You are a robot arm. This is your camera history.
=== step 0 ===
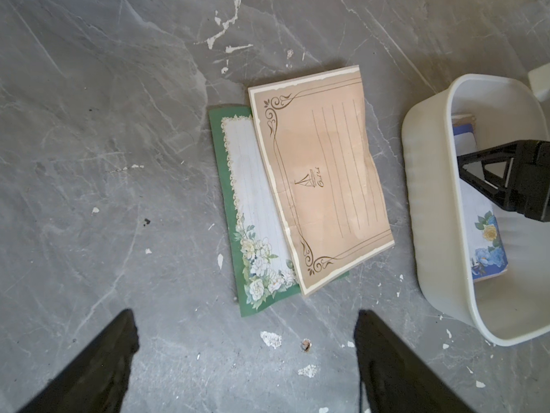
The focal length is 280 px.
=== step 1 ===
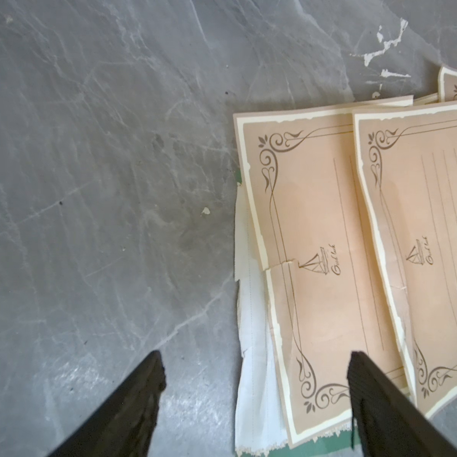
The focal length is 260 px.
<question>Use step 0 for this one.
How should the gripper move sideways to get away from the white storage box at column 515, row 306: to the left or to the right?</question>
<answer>left</answer>
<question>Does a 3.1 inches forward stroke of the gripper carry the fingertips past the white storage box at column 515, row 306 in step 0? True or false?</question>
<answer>False</answer>
